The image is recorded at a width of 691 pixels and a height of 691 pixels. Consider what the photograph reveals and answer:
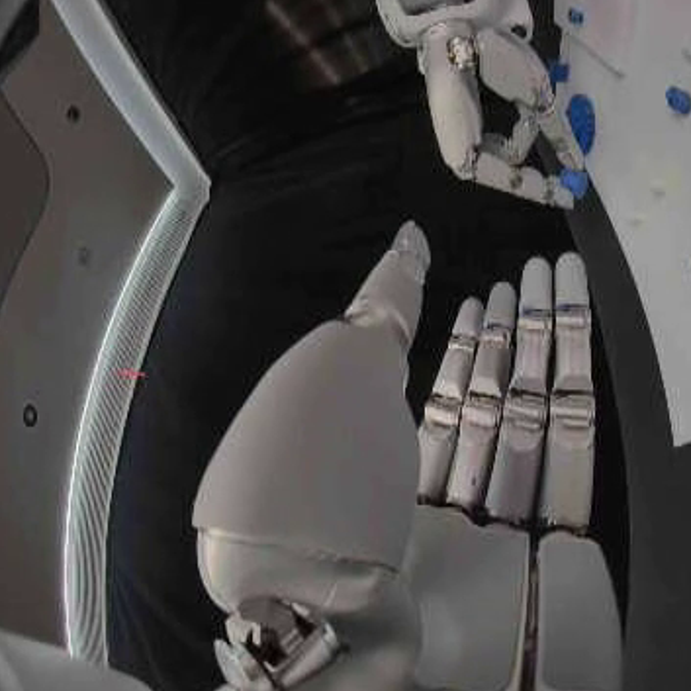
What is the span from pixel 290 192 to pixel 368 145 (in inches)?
14.68

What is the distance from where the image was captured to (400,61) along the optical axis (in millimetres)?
883

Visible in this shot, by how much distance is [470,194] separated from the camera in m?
0.712

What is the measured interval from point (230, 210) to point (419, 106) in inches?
40.04

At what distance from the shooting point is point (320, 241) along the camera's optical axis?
0.903 m

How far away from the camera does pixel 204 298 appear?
107.9 cm

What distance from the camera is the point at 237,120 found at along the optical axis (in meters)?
1.215

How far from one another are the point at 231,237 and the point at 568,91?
1270 mm

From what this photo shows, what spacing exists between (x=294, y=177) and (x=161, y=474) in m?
1.130

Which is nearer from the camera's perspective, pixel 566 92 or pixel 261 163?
pixel 566 92

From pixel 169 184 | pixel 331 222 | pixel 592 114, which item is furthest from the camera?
pixel 169 184

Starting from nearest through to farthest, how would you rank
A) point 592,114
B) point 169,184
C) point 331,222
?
point 592,114, point 331,222, point 169,184

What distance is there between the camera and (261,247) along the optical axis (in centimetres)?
103.6

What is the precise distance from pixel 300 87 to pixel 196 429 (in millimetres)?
1247

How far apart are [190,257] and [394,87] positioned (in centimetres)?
120.3

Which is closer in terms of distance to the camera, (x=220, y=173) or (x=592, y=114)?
(x=592, y=114)

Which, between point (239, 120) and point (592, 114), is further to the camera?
point (239, 120)

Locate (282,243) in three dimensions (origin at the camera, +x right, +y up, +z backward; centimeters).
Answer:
(-24.3, 30.8, -98.7)

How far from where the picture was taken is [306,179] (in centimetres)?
109.6

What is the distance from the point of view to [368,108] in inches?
41.46

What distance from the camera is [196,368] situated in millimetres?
938

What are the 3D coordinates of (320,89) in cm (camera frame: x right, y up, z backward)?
(-15.5, 96.1, -104.8)

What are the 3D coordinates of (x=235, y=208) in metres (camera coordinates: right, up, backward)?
(-0.578, 0.557, -1.269)
